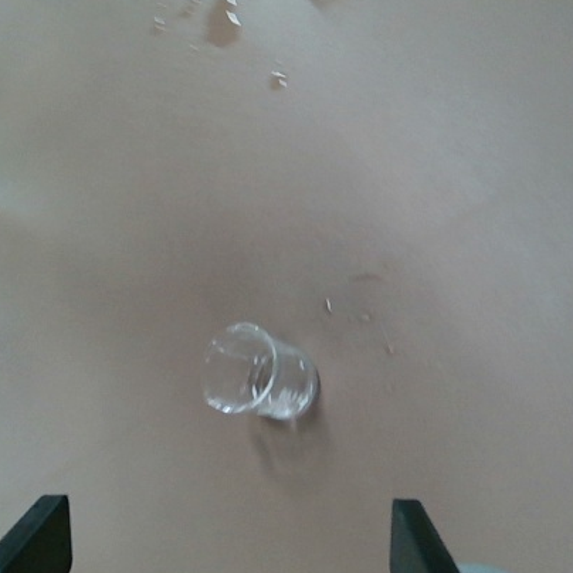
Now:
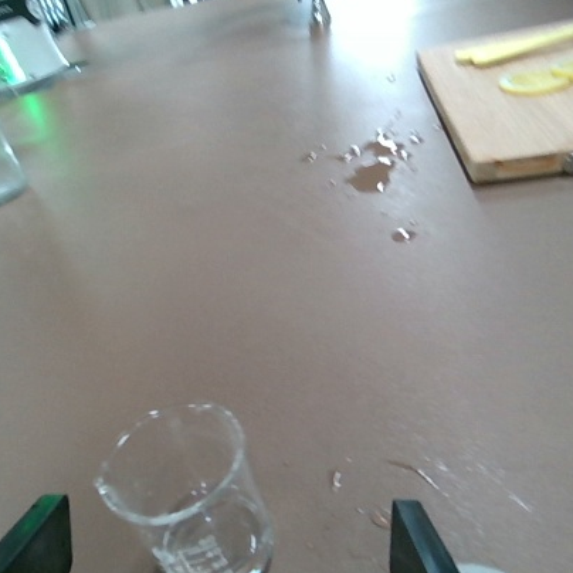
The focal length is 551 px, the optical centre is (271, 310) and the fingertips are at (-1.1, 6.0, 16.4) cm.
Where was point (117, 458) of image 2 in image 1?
[210, 380]
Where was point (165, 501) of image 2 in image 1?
[243, 378]
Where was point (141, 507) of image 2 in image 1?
[236, 394]
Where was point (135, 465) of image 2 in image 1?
[219, 376]
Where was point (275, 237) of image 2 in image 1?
[184, 134]
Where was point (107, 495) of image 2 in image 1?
[220, 405]
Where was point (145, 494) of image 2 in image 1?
[232, 384]
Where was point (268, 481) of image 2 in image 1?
[289, 329]
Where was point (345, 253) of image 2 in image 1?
[244, 122]
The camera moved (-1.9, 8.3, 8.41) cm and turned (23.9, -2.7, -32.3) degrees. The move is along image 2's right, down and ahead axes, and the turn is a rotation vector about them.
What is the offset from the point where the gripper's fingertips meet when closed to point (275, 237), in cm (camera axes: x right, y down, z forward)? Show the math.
In image 1: (184, 134)
Lens distortion: small
With the camera's turn undone = (184, 134) rotated by (-23.9, 2.7, 32.3) degrees = (253, 347)
Parallax in y = 347 - 237 = 110 px
Pixels from centre = 347 - 310 = 37 px
Depth = (focal length * move down - pixels from centre * move ahead) / parallax = (551 * 8.3 - 37 * 8.41) / 110 = (4573.3 - 311.17) / 110 = 4262.13 / 110 = 38.7 cm
Right of the camera = (x - centre x) * depth / focal length = (275 - 271) * 38.7 / 551 = 0.3 cm
Down from the camera = (y - centre y) * depth / focal length = (237 - 310) * 38.7 / 551 = -5.1 cm
Offset = (right, down, depth) - fingertips = (0.3, -5.1, 38.7) - (-1.1, 6.0, 16.4) = (1.4, -11.1, 22.3) cm
Would the fingertips close on that exact spot? no
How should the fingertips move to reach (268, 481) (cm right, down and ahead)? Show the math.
In image 1: (289, 329)
Lens distortion: small
With the camera's turn undone = (289, 329) rotated by (-23.9, 2.7, 32.3) degrees = (234, 580)
Parallax in y = 580 - 481 = 99 px
Pixels from centre = 580 - 310 = 270 px
Depth = (focal length * move down - pixels from centre * move ahead) / parallax = (551 * 8.3 - 270 * 8.41) / 99 = (4573.3 - 2270.7) / 99 = 2302.6 / 99 = 23.3 cm
Right of the camera = (x - centre x) * depth / focal length = (268 - 271) * 23.3 / 551 = -0.1 cm
Down from the camera = (y - centre y) * depth / focal length = (481 - 310) * 23.3 / 551 = 7.2 cm
Offset = (right, down, depth) - fingertips = (-0.1, 7.2, 23.3) - (-1.1, 6.0, 16.4) = (1.0, 1.2, 6.9) cm
Would the fingertips close on that exact spot? no
